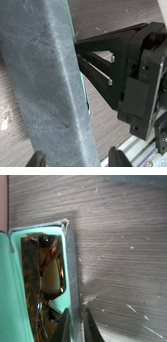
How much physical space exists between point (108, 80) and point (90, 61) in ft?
0.10

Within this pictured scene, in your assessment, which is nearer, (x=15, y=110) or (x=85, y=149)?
(x=85, y=149)

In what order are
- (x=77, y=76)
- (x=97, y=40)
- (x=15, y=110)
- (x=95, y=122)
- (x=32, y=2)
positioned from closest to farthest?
(x=32, y=2) < (x=77, y=76) < (x=97, y=40) < (x=15, y=110) < (x=95, y=122)

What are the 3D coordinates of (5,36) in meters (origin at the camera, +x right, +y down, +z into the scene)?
(-0.060, -0.034, 0.132)

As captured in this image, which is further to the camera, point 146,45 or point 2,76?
point 2,76

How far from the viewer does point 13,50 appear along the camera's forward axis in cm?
13.4

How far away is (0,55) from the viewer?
16.0cm

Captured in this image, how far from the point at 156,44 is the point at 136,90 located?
0.05m

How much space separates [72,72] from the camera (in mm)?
122

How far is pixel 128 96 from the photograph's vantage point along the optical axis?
12.8cm

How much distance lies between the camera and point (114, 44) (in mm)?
142

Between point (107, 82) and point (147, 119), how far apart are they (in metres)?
0.05

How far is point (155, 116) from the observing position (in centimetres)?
13.7

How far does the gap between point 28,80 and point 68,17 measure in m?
0.06

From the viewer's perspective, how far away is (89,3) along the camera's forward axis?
214mm

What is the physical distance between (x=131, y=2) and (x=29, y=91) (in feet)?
0.67

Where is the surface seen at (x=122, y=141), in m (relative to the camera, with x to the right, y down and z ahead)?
(0.062, 0.085, 0.308)

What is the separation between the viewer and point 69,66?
11.9 cm

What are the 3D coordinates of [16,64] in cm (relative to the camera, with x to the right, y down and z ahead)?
(-5.3, -1.5, 13.9)

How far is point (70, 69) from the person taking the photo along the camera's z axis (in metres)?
0.12

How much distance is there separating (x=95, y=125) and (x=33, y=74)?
152 millimetres

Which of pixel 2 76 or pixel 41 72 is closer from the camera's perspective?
pixel 41 72

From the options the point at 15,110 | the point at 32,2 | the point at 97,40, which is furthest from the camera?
the point at 15,110
